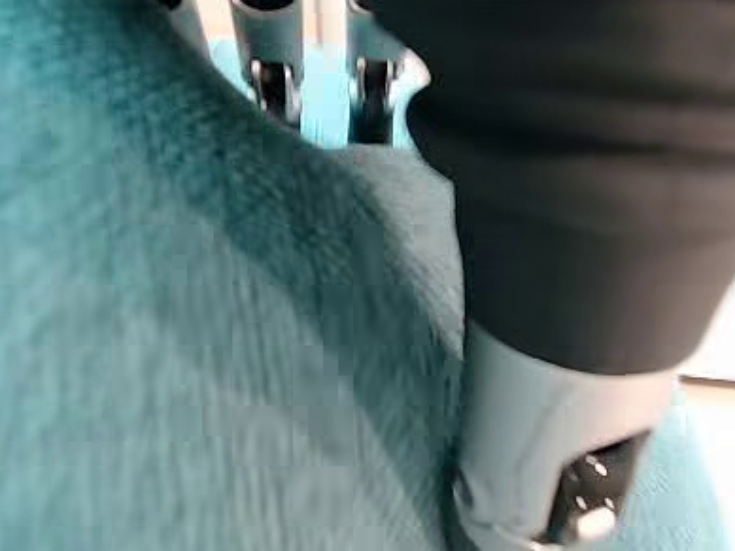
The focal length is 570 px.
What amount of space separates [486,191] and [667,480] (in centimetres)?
9.9

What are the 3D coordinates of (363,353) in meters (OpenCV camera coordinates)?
(-0.001, 0.013, 0.092)

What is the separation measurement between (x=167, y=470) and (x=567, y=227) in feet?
0.179

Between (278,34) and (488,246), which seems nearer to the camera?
(488,246)

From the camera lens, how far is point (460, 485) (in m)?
0.086

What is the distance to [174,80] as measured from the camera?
0.285ft

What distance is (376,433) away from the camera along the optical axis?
9.0 centimetres

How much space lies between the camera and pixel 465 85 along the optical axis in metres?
0.060

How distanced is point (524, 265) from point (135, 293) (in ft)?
0.155

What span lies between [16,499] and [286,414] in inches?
1.27

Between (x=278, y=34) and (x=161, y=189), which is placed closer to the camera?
(x=161, y=189)

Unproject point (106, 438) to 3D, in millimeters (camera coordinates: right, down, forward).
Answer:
(-30, 19, 67)

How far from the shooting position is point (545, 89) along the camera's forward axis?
0.056 metres

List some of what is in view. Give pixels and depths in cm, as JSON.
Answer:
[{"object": "blue cloth", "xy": [34, 427], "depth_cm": 6.3}]

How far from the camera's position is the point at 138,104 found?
0.079 meters

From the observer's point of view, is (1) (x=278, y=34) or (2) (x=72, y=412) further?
(1) (x=278, y=34)

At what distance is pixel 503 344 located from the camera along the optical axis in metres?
0.072

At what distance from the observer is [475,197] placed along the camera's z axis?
0.066 metres
